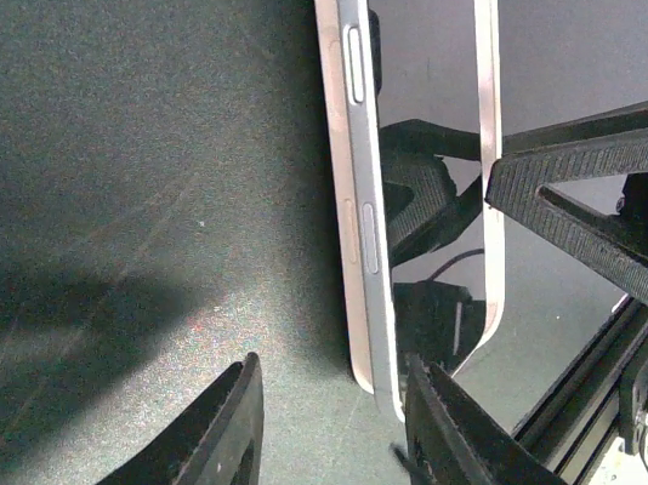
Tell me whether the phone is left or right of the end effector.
right

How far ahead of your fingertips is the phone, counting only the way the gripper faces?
about 9 centimeters

